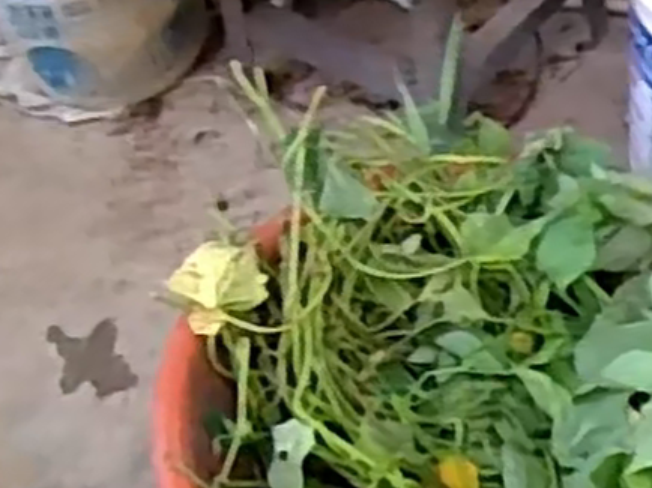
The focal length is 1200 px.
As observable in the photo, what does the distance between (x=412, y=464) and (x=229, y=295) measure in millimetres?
209

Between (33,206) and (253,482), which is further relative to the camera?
(33,206)

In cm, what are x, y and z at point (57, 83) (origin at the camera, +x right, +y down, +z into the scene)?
(-34.4, -20.7, 155.0)

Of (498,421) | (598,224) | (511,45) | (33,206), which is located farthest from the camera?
(33,206)

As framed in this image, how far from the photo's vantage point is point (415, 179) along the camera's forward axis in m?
1.049

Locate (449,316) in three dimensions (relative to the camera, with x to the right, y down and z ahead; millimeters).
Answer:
(111, 64, 1067)

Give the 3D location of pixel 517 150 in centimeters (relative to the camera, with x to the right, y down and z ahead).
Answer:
(16.9, -8.2, 104.7)

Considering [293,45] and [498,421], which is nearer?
[498,421]

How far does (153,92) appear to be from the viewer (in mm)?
1576

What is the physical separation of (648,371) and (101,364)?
28.94 inches

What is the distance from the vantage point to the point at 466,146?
3.521 ft

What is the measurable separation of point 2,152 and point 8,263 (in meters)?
0.222

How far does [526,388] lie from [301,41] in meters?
0.595

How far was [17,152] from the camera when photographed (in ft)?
5.261

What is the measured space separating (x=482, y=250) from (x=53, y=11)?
69.8cm

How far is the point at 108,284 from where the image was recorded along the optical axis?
4.508ft

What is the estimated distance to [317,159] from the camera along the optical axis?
1.028 metres

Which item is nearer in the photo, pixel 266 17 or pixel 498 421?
pixel 498 421

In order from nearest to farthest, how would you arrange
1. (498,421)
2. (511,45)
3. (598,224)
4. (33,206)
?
(598,224), (498,421), (511,45), (33,206)

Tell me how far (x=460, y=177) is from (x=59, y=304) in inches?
21.46

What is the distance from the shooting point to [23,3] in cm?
143.0

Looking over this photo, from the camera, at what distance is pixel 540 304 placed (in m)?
1.060

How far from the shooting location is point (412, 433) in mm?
1025
